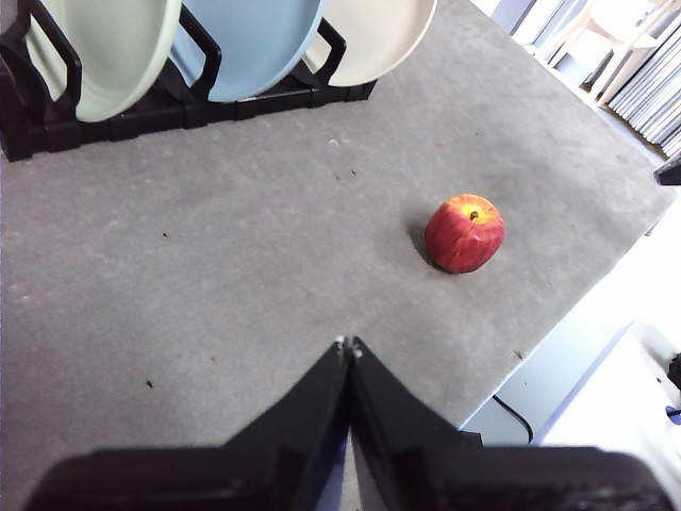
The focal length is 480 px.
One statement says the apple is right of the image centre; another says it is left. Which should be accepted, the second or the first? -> The first.
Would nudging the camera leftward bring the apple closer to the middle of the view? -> No.
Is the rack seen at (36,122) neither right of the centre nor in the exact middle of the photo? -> Yes.
